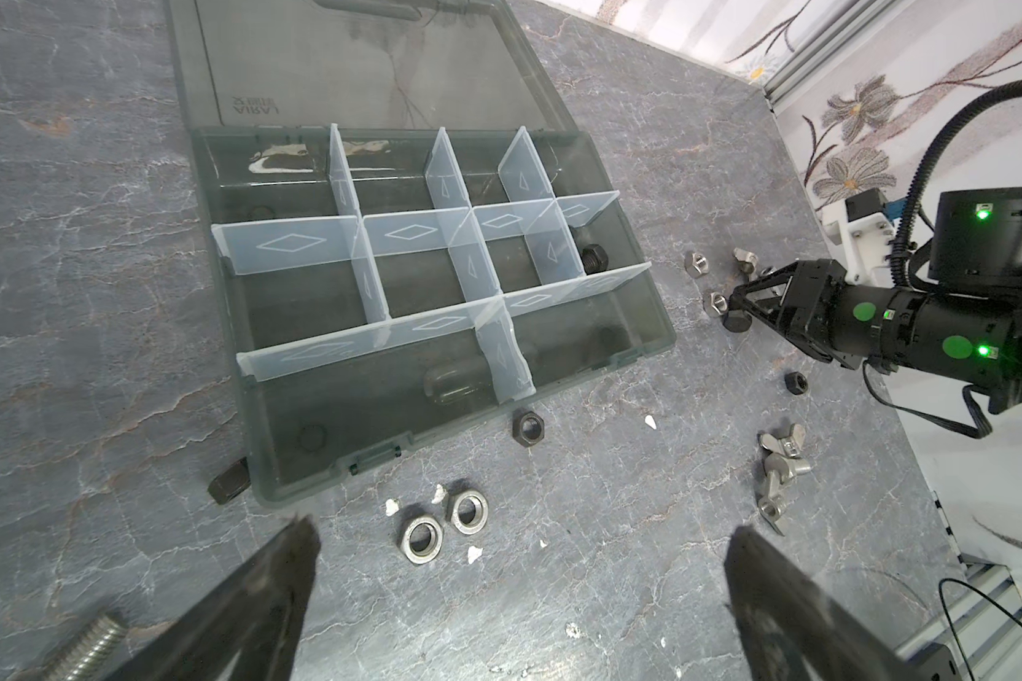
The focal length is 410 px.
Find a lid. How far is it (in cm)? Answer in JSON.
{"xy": [312, 40], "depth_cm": 33.5}
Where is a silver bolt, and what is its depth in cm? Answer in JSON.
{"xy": [107, 636], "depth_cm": 17.5}
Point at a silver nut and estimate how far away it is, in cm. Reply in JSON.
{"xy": [467, 525], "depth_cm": 25.6}
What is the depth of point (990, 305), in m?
0.273
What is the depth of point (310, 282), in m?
0.272
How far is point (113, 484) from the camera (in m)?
0.201
